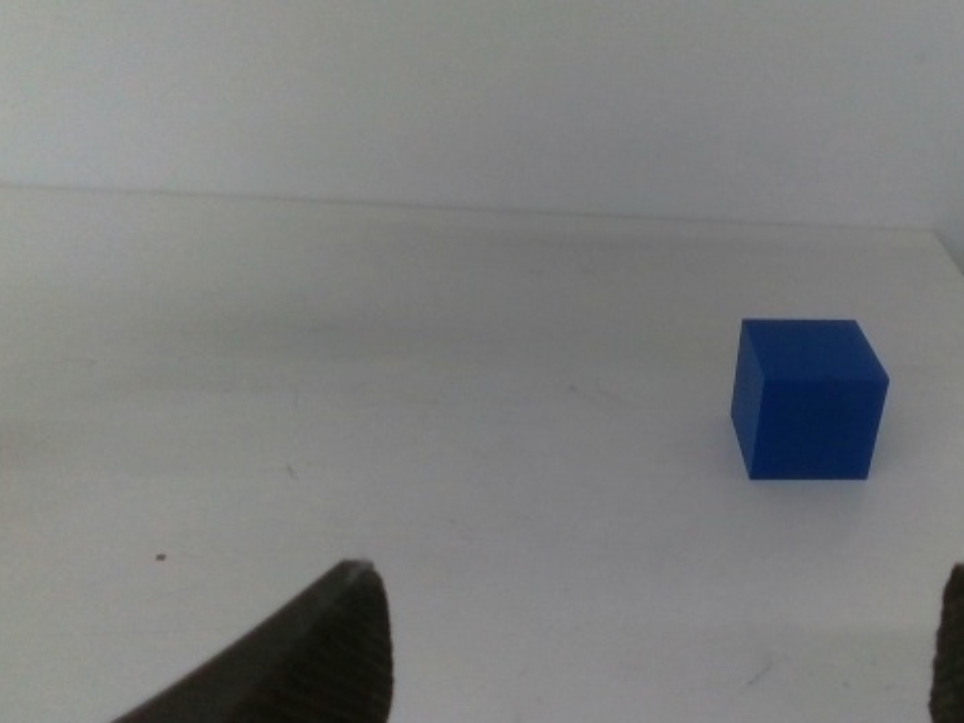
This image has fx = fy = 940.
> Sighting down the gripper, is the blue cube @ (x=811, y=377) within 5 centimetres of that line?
No
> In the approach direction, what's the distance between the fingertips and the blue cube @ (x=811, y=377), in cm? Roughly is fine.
About 25 centimetres
